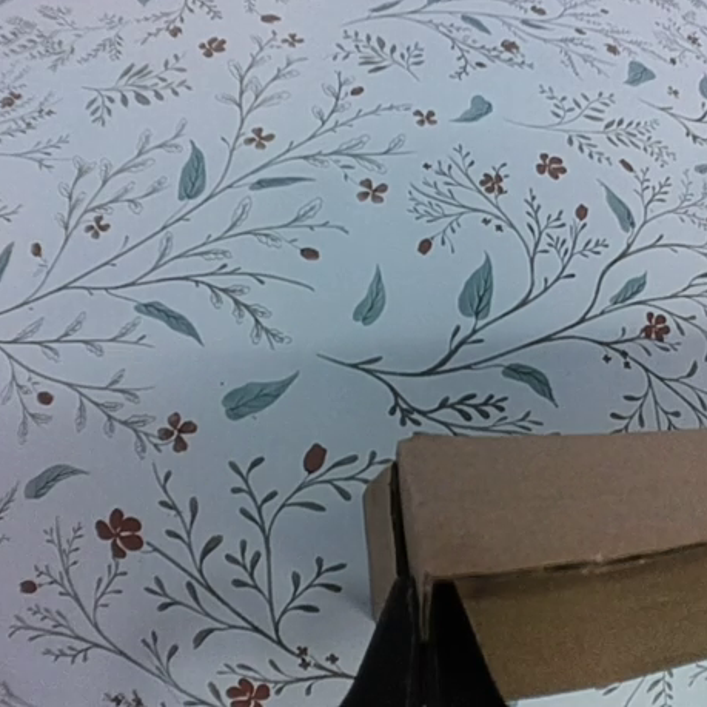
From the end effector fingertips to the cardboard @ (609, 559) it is 0.039 meters.
